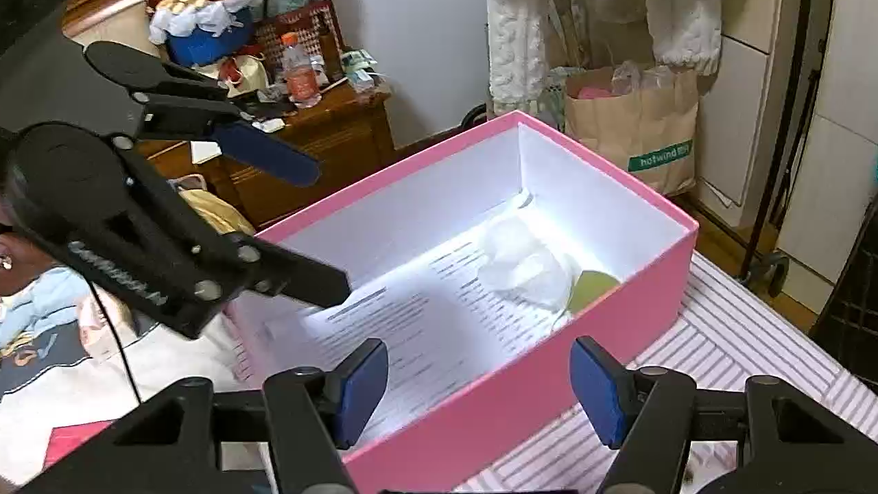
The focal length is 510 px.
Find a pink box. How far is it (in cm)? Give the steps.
Location: (390, 221)
Endpoints: (382, 170), (554, 418)
Apparent size = √((554 - 382)² + (418 - 170)²) = 302 px
Physical size ≈ 22.4 cm
Distance from the camera = focal length · physical size / apparent size = 510 · 22.4 / 302 = 37.8 cm
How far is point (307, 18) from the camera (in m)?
1.12
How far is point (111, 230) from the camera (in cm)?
12.0
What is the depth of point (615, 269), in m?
0.41
